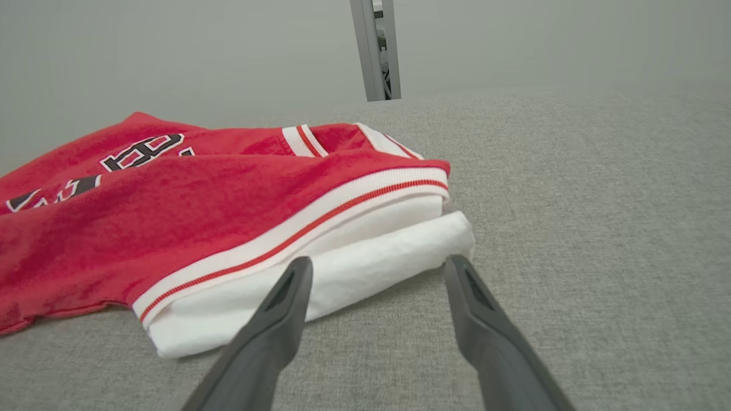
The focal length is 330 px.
(1) Between the spot at pixel x=91, y=53 and the spot at pixel x=170, y=293, which is further from where the shot was taken?
Solution: spot at pixel x=91, y=53
(2) From this vantage point, how far off is the spot at pixel x=676, y=92? In cm, please. Digits only.
Solution: 28.5
(3) camera to the spot at pixel x=196, y=339 distance pls
In cm, please. Digits only.
Solution: 13.3
(4) Say the depth of the spot at pixel x=466, y=21. In cm, please. Digits only.
Solution: 55.9
(5) Could you estimate how far the spot at pixel x=371, y=46 is from the camera? In cm, please. Digits only.
Solution: 59.9
(6) Depth estimate for the spot at pixel x=406, y=20, please. In cm, please. Digits only.
Solution: 57.2
(7) What's the spatial distance between the spot at pixel x=91, y=53 and the spot at pixel x=371, y=46? In cm, please. Digits only.
Solution: 52.6
